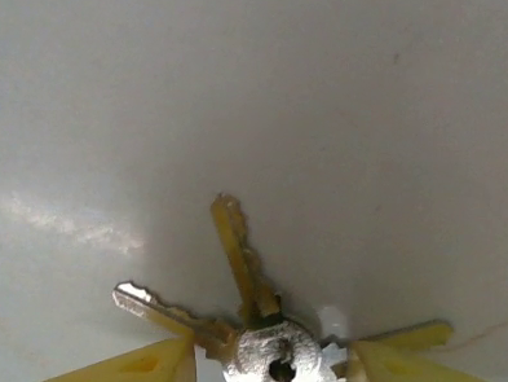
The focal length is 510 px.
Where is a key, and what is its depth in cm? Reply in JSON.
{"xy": [213, 334], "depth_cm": 9.8}
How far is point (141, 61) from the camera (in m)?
0.08
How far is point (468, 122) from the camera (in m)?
0.08
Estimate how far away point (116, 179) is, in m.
0.09
